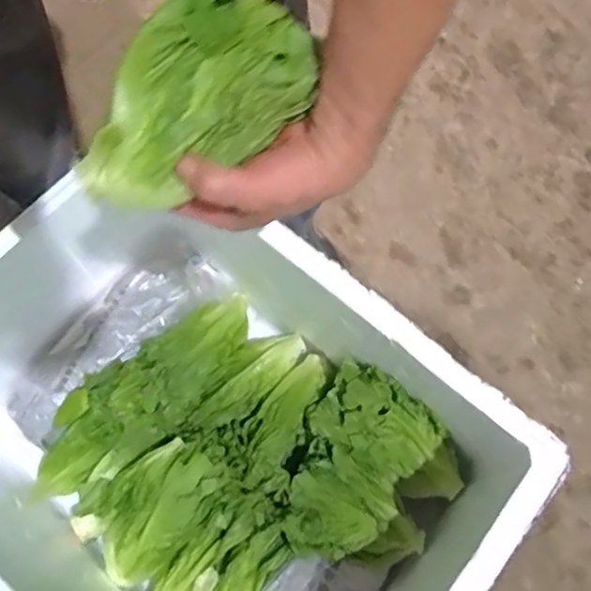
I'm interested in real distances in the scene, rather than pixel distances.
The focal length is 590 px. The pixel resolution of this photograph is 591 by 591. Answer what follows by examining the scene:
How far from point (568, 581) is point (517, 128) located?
716mm

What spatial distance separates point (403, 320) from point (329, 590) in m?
0.330

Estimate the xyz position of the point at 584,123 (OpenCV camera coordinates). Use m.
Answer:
(0.523, -0.311, 1.060)

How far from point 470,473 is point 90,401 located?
469 mm

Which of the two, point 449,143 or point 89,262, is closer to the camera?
point 89,262

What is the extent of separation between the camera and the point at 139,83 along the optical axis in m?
0.348

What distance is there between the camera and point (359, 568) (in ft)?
2.224

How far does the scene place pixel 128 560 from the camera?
2.300ft

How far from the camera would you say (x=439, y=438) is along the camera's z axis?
688 millimetres

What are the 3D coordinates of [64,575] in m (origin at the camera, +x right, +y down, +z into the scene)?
(-0.245, 0.297, 0.622)

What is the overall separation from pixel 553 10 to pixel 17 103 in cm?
98.1

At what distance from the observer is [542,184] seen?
1008 mm

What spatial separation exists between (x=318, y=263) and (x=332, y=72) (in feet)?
0.924

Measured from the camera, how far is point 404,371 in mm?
633

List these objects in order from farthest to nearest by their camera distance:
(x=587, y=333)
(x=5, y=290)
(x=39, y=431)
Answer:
(x=587, y=333)
(x=39, y=431)
(x=5, y=290)

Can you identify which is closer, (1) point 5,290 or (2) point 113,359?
(1) point 5,290

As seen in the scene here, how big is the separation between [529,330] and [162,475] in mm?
579

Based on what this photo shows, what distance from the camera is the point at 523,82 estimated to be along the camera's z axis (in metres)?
1.079

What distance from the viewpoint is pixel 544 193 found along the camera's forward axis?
100.4 centimetres

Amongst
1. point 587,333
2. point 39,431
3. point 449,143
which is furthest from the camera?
point 449,143

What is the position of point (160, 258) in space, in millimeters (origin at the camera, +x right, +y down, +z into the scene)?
(-192, -53, 837)

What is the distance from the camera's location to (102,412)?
2.394 ft

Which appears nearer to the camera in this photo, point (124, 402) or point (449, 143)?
point (124, 402)
